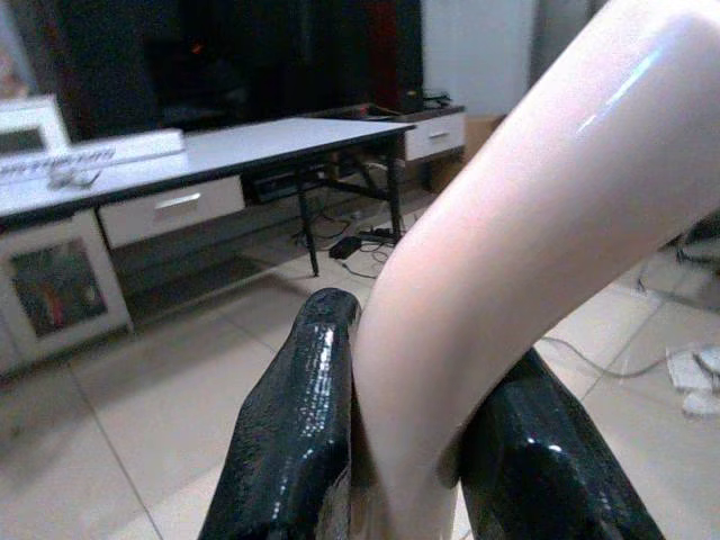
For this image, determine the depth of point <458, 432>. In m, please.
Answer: Close to 0.066 m.
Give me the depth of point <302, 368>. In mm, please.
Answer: About 63 mm from the camera.
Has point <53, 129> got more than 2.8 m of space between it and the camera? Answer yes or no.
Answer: No
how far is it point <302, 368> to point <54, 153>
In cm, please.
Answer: It's about 123.3 cm.
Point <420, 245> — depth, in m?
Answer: About 0.064 m from the camera.
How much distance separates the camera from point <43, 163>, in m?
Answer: Roughly 1.023 m from the viewpoint.
